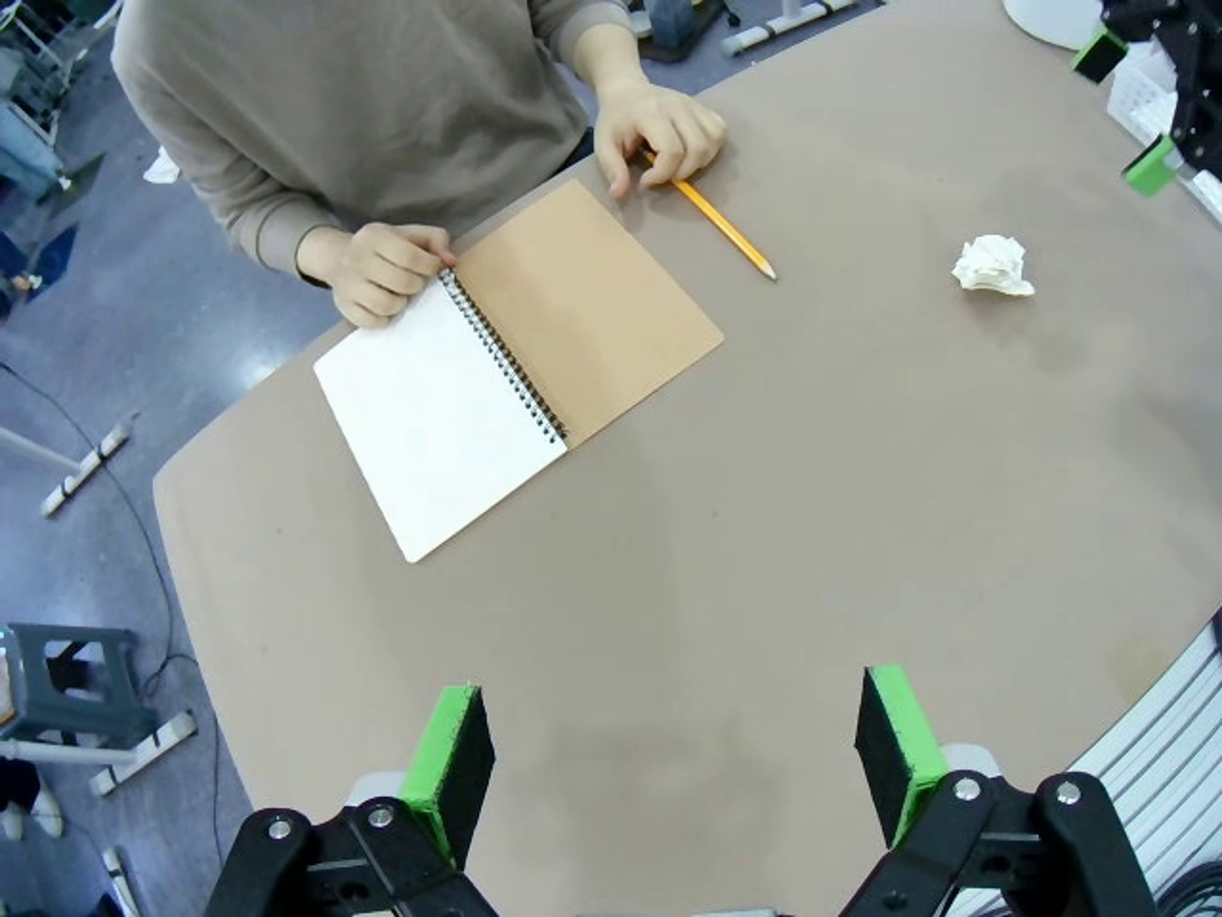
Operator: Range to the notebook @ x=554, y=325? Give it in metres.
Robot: 0.512
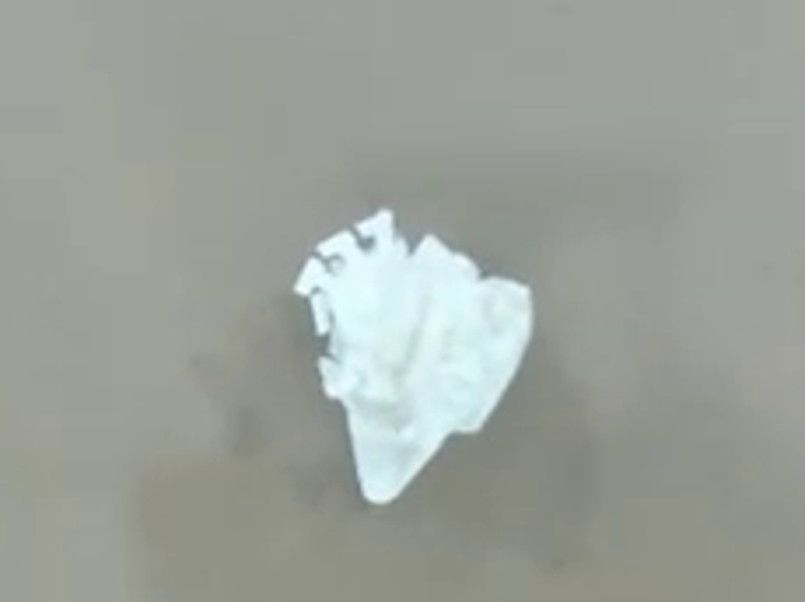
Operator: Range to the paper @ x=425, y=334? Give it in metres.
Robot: 0.280
